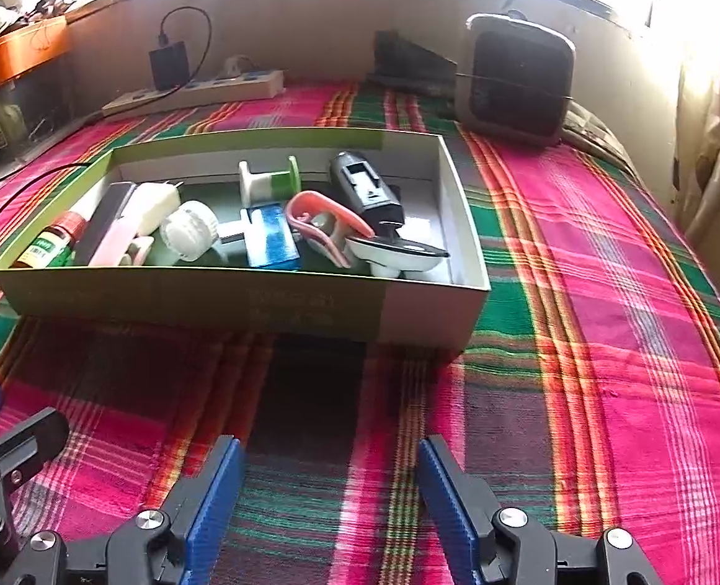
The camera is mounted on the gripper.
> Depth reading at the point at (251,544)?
It's about 9.4 cm away.
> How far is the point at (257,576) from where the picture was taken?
8.7 cm or so.
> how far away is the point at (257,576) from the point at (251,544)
I'd say 1.1 cm.
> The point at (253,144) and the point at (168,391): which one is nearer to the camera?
The point at (168,391), by the look of it.
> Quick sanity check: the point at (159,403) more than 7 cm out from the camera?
yep
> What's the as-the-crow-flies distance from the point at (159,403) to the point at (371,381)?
Just about 8.3 cm.
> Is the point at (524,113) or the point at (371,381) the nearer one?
The point at (371,381) is closer to the camera.
